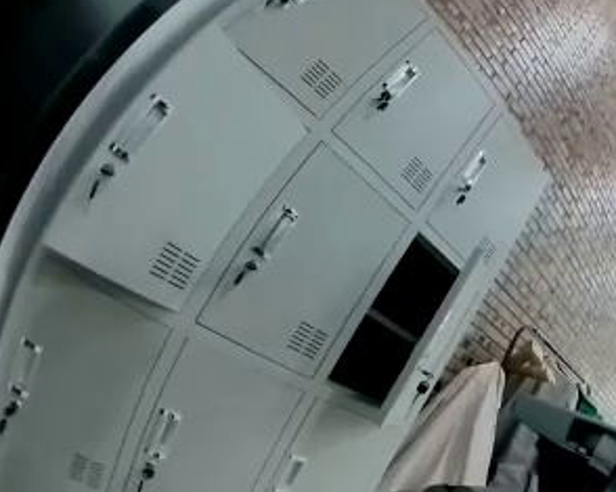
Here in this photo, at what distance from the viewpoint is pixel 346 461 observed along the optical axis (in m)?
0.682

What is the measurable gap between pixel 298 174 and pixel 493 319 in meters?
1.242

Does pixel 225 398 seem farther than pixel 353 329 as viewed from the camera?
No

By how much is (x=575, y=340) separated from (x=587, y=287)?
16.26 inches

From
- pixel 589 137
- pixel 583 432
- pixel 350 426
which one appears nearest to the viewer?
pixel 583 432

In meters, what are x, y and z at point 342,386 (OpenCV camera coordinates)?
(0.063, 0.317, 0.691)

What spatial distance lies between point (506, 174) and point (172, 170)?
0.815m

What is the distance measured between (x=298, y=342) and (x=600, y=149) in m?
2.437

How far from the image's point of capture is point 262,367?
64.5 cm

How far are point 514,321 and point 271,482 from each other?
4.718 ft

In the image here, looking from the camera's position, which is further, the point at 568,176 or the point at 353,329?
the point at 568,176

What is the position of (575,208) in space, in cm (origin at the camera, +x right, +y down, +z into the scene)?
(161.5, -35.7, 157.0)

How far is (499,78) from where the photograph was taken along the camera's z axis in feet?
4.454

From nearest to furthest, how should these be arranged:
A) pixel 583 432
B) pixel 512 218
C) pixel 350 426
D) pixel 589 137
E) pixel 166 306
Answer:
pixel 583 432 < pixel 166 306 < pixel 350 426 < pixel 512 218 < pixel 589 137

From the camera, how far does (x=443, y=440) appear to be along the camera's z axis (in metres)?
0.963

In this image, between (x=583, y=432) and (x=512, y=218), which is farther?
(x=512, y=218)

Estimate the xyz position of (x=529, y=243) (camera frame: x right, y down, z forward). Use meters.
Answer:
(1.143, -0.073, 1.435)

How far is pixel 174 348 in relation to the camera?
0.605m

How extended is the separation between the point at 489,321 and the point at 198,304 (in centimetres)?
132.2

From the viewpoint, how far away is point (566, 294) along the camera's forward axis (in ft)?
5.116

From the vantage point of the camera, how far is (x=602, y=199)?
1.678m

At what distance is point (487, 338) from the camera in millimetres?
1347

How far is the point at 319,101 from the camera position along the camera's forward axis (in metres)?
0.679
